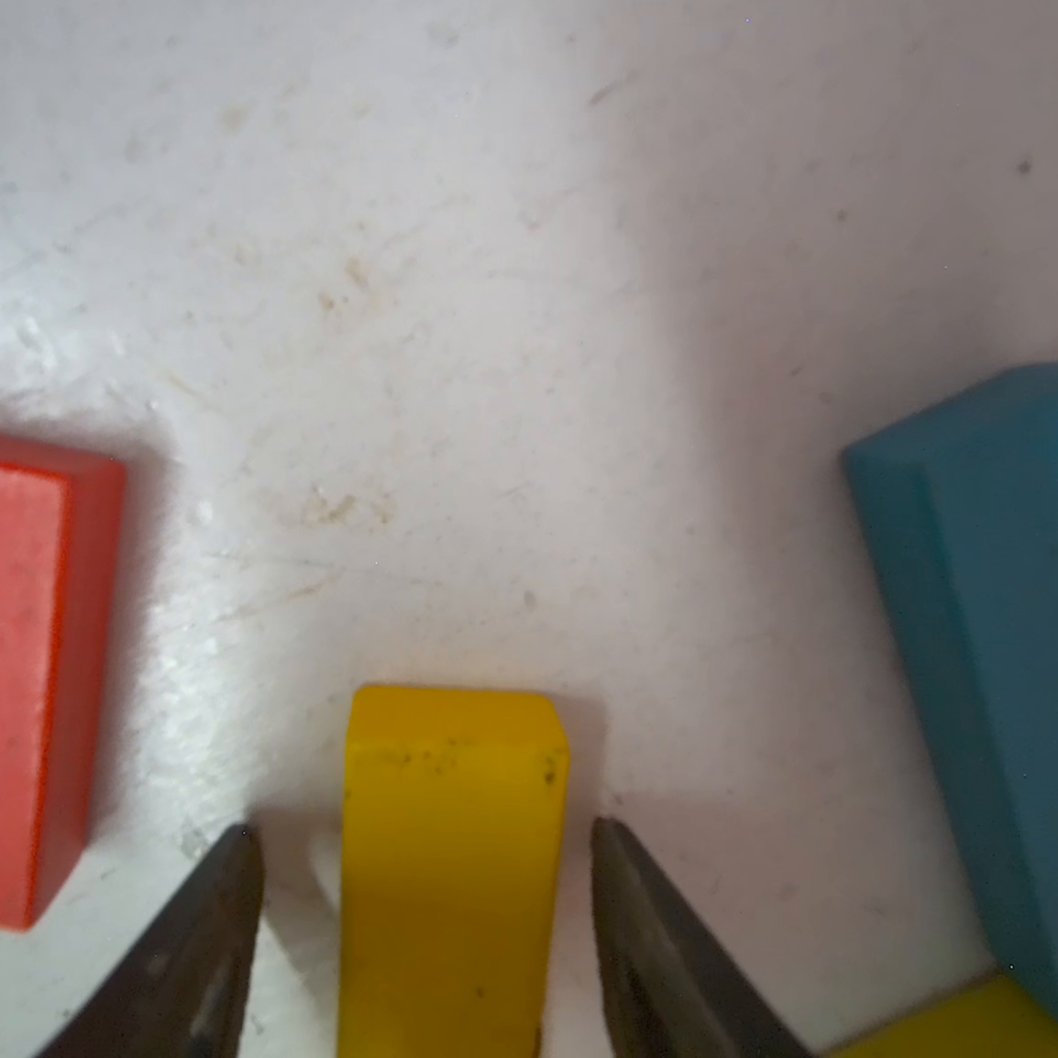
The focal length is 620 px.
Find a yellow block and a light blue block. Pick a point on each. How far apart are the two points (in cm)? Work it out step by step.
Yellow block: pixel (458, 762), depth ≈ 8.0 cm
Light blue block: pixel (1008, 498), depth ≈ 7.8 cm
Gap across the image ≈ 7.7 cm
Depth gap = 8.0 - 7.8 = 0.2 cm
Straight-line distance = √(gap across the image² + depth gap²) = √(7.7² + 0.2²) = 7.7 cm
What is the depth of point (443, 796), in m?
0.081
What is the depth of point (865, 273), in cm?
8.7
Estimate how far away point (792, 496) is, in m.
0.091
